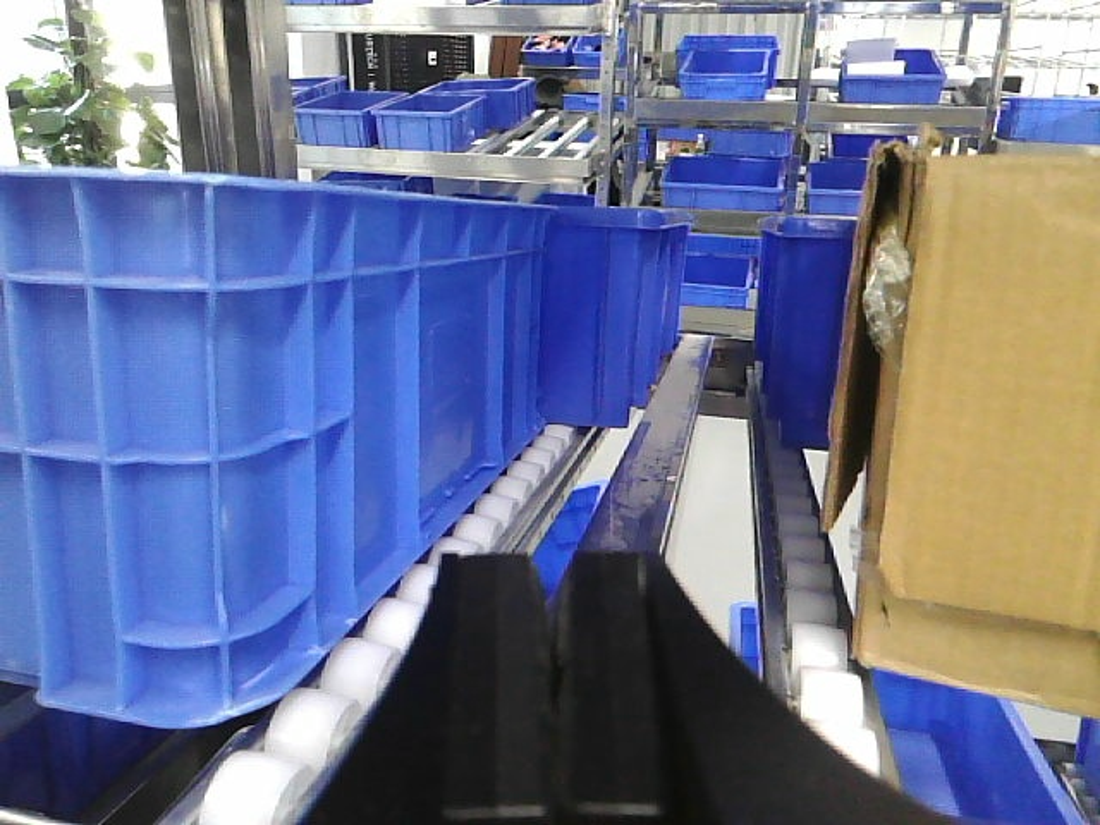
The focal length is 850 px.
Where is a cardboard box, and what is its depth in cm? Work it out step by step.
Position in the image: (971, 433)
Edges: (961, 157), (961, 684)
Apparent size = 684 − 157 = 527 px
Physical size ≈ 19.3 cm
Distance from the camera = focal length × physical size ÷ apparent size = 850 × 19.3 ÷ 527 = 31.1 cm
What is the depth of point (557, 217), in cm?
62.8
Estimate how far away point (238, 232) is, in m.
0.24
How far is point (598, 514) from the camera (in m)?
0.43
